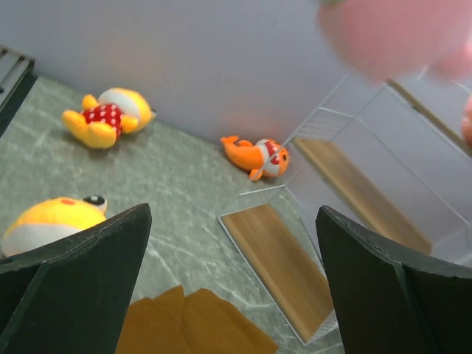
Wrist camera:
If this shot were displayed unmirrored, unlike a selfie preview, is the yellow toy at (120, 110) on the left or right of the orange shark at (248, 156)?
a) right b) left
b
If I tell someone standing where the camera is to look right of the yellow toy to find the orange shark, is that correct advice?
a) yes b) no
a
